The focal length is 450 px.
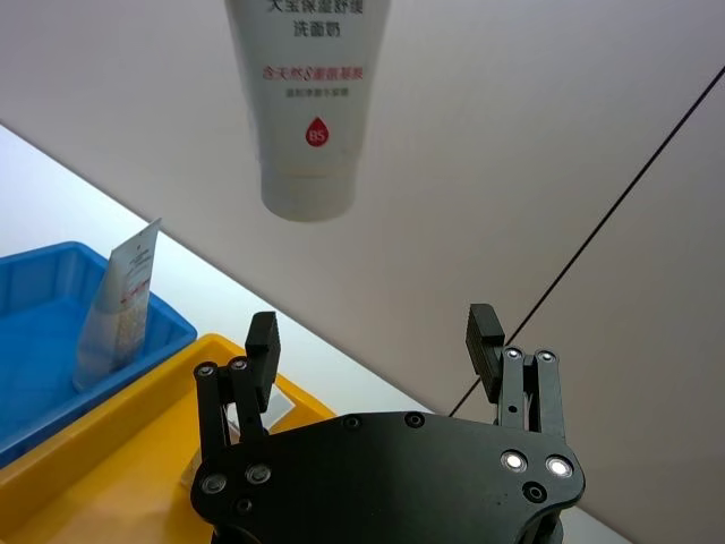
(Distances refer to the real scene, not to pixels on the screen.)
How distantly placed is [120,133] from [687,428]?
2.723 ft

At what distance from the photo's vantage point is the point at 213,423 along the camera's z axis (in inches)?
5.44

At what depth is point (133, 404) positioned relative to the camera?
0.359m

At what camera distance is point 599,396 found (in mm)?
538

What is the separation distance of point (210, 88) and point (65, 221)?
254mm

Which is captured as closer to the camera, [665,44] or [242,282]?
[665,44]

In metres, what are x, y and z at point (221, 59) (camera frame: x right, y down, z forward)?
(-0.177, -0.261, 0.546)

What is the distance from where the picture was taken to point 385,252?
563 millimetres

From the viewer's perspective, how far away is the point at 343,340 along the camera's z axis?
629mm

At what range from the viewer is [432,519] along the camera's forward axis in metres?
0.094

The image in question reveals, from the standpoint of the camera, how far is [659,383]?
1.675ft

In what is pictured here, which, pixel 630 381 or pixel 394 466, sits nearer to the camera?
pixel 394 466

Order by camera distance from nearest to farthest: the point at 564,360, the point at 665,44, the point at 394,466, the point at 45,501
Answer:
the point at 394,466 → the point at 45,501 → the point at 665,44 → the point at 564,360

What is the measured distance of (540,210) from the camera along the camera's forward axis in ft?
1.605

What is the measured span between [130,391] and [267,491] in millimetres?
303

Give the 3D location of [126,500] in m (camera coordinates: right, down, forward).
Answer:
(-0.189, 0.182, 0.349)

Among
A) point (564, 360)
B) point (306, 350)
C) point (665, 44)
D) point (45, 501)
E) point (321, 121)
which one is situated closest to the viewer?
point (321, 121)

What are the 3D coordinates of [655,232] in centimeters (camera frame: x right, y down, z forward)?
(30.5, -4.0, 46.3)

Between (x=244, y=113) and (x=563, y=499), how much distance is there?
561 mm

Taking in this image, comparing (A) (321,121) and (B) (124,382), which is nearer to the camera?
(A) (321,121)

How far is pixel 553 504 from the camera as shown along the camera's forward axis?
97 mm

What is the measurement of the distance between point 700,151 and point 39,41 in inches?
32.81

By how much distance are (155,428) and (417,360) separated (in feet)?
1.079
